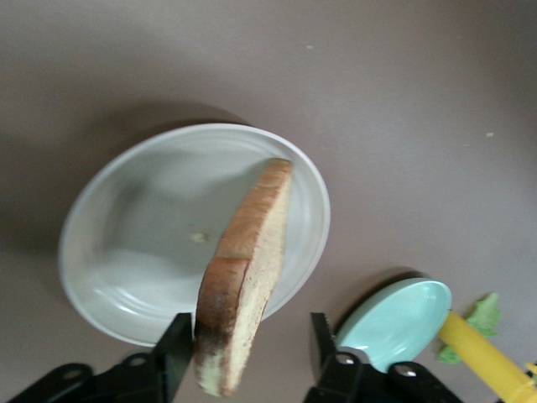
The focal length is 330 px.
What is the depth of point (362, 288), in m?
0.414
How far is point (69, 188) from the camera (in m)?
0.212
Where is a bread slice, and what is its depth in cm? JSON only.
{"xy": [243, 272], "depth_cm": 15.0}
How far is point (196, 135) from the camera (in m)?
0.219
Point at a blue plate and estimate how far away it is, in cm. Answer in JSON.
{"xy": [394, 325], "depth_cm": 49.5}
